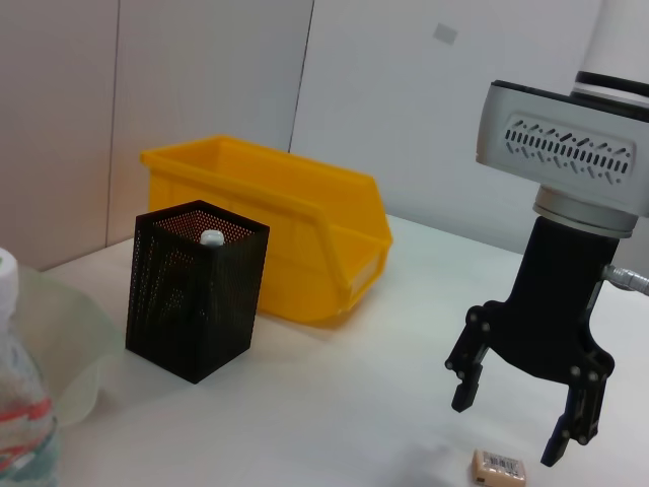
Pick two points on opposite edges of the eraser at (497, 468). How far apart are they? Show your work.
Actual span ~ 3.4 cm
Endpoints: (471, 468), (523, 468)
Span in pixels = 523 - 471 = 52 px
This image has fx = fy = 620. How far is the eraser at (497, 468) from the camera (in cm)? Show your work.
Distance = focal length * actual span / span in pixels = 620 * 3.4 / 52 = 40.5 cm
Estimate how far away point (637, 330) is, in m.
0.691
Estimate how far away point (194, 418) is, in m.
0.421
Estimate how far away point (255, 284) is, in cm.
48.1
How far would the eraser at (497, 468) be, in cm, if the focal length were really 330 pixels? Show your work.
Distance = focal length * actual span / span in pixels = 330 * 3.4 / 52 = 21.6 cm
